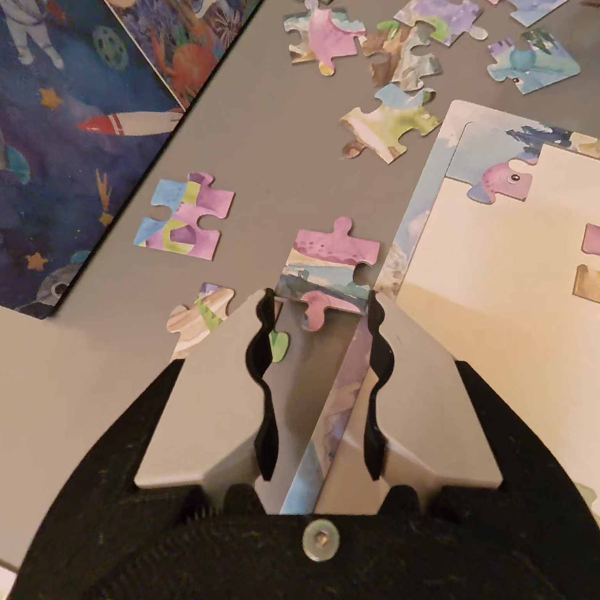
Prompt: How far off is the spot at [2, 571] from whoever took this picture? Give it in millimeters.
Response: roughly 136 mm

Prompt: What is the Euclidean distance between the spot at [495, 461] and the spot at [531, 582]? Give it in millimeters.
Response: roughly 23 mm

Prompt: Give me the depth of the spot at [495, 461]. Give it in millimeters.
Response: roughly 60 mm

